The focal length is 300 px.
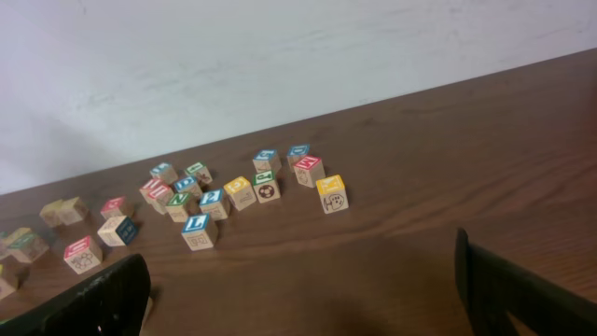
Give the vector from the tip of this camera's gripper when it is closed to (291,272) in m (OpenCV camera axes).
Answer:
(-0.004, 0.072, 0.212)

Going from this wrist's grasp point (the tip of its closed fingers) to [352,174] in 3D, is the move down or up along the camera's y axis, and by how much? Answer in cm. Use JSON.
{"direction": "up", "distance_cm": 2.4}

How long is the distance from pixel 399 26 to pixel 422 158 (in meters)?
0.268

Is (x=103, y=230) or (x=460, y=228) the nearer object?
(x=460, y=228)

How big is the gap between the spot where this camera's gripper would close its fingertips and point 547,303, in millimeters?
62

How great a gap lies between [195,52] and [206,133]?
0.529 feet

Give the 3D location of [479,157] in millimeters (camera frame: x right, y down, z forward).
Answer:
(234, -12, 381)

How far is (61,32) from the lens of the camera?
53.5 centimetres

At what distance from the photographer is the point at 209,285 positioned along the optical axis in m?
0.320

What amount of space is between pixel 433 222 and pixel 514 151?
16.1cm

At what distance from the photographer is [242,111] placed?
614 millimetres

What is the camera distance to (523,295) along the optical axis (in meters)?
0.067

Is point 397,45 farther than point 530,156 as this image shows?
Yes

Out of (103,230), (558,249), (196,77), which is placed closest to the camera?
(558,249)

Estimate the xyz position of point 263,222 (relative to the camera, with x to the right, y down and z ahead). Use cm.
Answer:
(-4.0, 7.1, 38.3)

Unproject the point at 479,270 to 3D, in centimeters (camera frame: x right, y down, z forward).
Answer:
(5.1, 2.8, 8.2)

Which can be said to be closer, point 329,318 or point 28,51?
point 329,318

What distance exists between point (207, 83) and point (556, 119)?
562 millimetres

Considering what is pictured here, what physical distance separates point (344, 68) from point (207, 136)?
1.027ft

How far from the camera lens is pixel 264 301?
285 millimetres

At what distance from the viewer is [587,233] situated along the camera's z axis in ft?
0.850

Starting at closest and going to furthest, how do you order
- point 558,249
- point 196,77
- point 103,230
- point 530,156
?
1. point 558,249
2. point 530,156
3. point 103,230
4. point 196,77

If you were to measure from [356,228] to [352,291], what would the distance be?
3.12 inches

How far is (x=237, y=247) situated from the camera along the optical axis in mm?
356

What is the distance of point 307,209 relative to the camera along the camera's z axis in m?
0.383

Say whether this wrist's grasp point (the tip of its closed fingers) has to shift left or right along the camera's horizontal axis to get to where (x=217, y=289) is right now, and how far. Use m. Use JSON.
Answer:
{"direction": "left", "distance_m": 0.080}

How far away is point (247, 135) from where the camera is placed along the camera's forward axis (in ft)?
2.067
